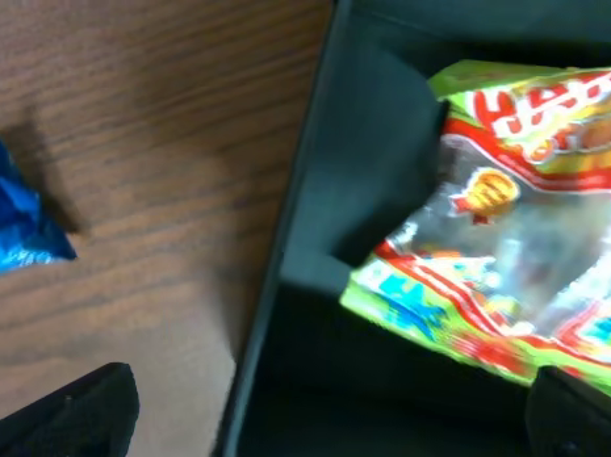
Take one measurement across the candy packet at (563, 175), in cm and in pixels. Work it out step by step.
Real span ≈ 13.6 cm
Edges: (485, 368), (608, 68)
Span in pixels = √((608 − 485)² + (368 − 68)²) = 324 px
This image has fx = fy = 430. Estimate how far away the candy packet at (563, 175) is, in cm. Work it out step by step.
Distance = focal length × real span / span in pixels = 430 × 13.6 / 324 = 18.0 cm
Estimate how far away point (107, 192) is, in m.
0.192
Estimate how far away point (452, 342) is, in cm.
19.9
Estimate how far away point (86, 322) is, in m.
0.195
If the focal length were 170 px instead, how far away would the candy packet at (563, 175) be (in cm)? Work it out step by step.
Distance = focal length × real span / span in pixels = 170 × 13.6 / 324 = 7.1 cm
